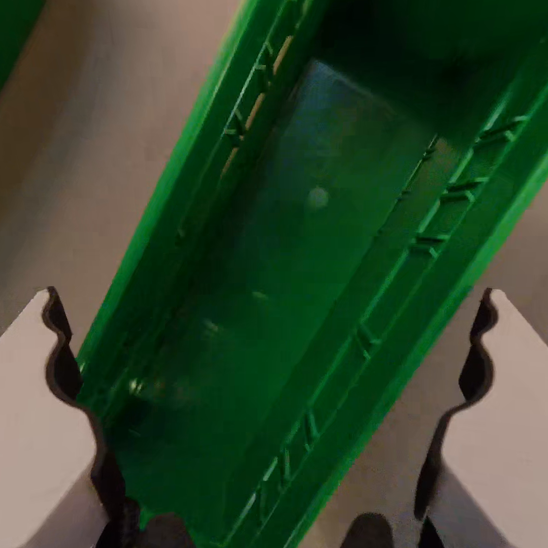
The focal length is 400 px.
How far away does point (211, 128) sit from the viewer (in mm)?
133

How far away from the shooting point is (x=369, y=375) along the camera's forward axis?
146mm

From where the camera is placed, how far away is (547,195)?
0.728 ft

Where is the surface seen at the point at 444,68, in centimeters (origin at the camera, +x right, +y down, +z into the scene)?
(8.3, -9.9, 20.7)

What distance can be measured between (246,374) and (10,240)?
156mm

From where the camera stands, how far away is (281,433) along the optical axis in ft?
0.651

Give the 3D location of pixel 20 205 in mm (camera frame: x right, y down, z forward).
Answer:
(-142, -37, 225)

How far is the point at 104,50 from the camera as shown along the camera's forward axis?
21.6cm

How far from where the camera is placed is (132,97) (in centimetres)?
21.9

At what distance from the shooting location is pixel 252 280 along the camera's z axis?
0.745 feet

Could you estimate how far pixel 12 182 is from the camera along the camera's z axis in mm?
224

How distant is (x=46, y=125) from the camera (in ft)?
0.724

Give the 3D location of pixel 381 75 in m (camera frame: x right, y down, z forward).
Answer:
(0.054, -0.099, 0.214)
